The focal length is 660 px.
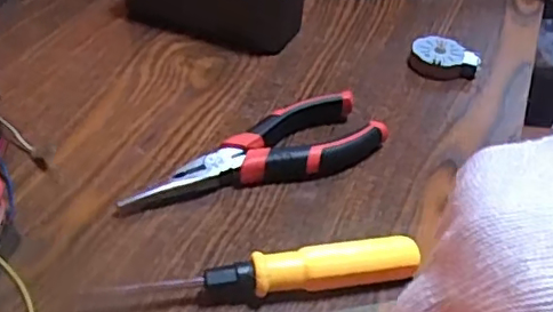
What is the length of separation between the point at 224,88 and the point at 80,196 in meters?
0.130

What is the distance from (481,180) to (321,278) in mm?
122

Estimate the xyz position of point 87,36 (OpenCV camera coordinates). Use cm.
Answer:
(-13.6, -8.6, 47.4)

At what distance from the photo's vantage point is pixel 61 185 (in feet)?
1.176

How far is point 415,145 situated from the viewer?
407 millimetres

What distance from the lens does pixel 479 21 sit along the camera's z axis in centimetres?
55.0

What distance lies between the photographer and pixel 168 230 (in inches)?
13.41

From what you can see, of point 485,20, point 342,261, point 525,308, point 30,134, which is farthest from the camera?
point 485,20

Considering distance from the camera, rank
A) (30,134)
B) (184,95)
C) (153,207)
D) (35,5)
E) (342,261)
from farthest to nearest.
1. (35,5)
2. (184,95)
3. (30,134)
4. (153,207)
5. (342,261)

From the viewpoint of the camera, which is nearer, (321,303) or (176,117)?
(321,303)

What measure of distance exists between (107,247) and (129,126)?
9.6cm

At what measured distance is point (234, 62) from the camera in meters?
0.464

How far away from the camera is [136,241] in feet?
1.091

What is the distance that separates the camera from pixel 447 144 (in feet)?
1.358

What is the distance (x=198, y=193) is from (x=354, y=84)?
0.501ft

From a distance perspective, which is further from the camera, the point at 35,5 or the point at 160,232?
the point at 35,5

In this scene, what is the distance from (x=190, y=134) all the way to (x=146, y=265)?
10.2 cm

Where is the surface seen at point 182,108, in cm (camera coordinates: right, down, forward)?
(-6.0, -3.0, 41.8)

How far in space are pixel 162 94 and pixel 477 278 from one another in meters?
0.291

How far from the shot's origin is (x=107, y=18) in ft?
1.624

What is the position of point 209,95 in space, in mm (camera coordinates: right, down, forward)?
(-44, -40, 433)

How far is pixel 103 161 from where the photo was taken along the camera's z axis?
0.378m

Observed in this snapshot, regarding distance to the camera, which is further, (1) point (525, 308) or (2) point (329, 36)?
(2) point (329, 36)
